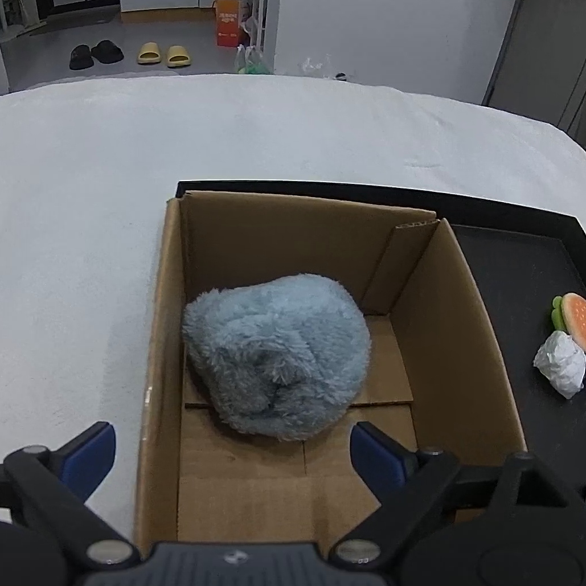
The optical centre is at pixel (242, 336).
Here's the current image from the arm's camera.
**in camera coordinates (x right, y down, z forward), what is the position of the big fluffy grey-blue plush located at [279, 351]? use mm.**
(19, 10, 177)

